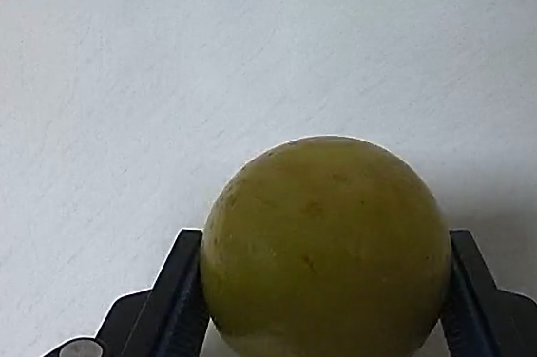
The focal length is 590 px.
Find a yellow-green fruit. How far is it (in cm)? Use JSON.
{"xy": [327, 244], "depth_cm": 8.9}
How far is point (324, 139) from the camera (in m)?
0.105
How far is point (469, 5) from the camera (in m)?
0.240
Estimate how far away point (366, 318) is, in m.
0.088
